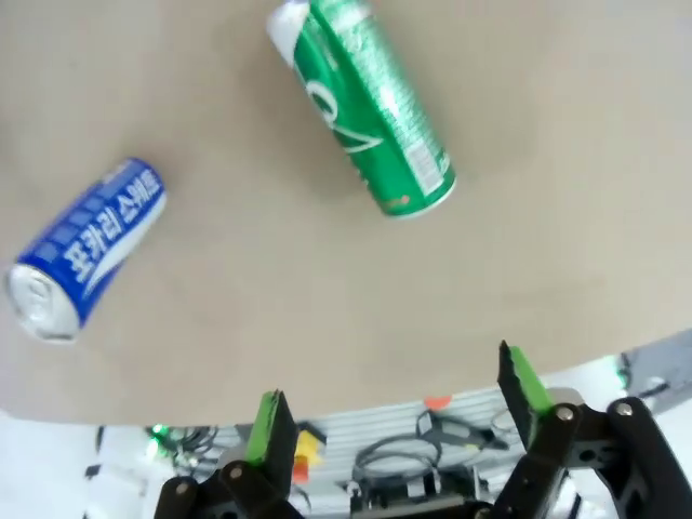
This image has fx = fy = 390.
Query: nearer the camera? the point at (24, 394) or the point at (230, 265)
(1) the point at (230, 265)
(2) the point at (24, 394)
Result: 1
Query: Give the depth of the point at (316, 442) relative to the camera.
(1) 2.041 metres
(2) 1.200 metres
(3) 0.414 metres
(4) 0.705 metres
Result: 4
Query: What's the depth to the point at (191, 264)?
(1) 0.717 metres
(2) 0.460 metres
(3) 0.296 metres
Result: 3
Query: Now determine: the point at (209, 384) or the point at (338, 308), which is farther from the camera?
(1) the point at (209, 384)
(2) the point at (338, 308)
Result: 1
Query: Depth estimate for the point at (494, 123), please.
(1) 0.119 metres
(2) 0.221 metres
Result: 2
Query: How far is the point at (494, 123) away from the point at (230, 265)?
(1) 0.051 metres
(2) 0.134 metres
(3) 0.216 metres
(4) 0.082 metres
Result: 3
Query: distance from the point at (209, 384) to the point at (316, 442)?
(1) 0.230 metres
(2) 0.141 metres
(3) 0.086 metres
(4) 0.374 metres
Result: 4
Query: How far from the point at (24, 394) is the point at (338, 308)?
(1) 0.589 metres
(2) 0.327 metres
(3) 0.181 metres
Result: 1
